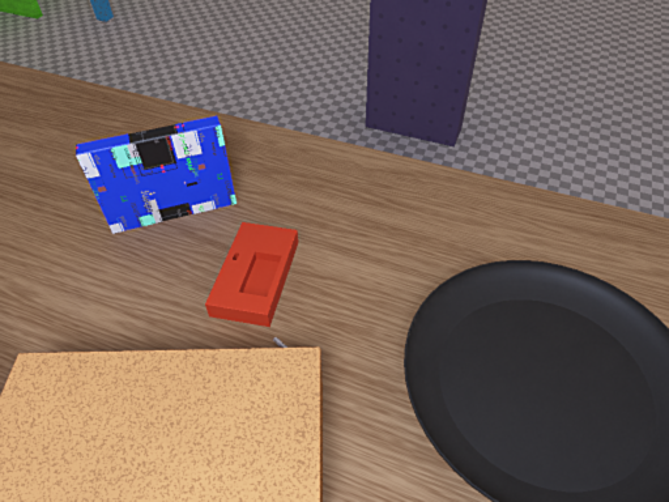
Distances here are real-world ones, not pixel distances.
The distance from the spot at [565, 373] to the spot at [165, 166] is 373 mm.
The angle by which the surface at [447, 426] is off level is 17°.
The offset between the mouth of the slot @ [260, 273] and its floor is 9 mm.
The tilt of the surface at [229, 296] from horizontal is 0°.
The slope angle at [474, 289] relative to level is 24°.
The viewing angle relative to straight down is 42°.
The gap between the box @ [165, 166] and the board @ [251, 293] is 45 mm.
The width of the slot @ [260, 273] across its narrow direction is 25 mm.
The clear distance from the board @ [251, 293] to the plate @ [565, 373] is 111 mm.
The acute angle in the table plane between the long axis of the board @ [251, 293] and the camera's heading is 12°.
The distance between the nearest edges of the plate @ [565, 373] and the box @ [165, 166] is 219 mm.
